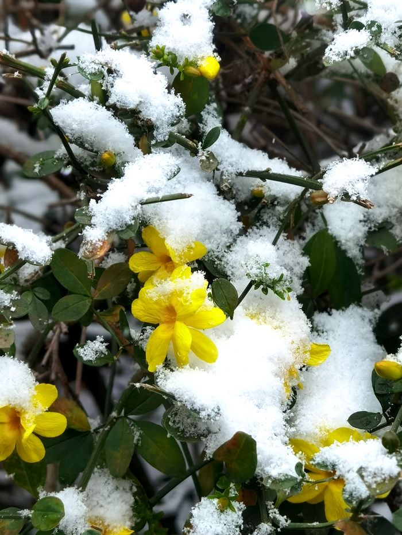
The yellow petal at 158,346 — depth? Around 13.7 inches
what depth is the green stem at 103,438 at Around 14.6 inches
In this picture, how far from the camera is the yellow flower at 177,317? Around 13.7 inches
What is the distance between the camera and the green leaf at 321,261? Around 15.7 inches
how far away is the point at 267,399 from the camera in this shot Around 14.0 inches
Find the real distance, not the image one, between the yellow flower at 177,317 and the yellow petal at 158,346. Around 0.6 inches
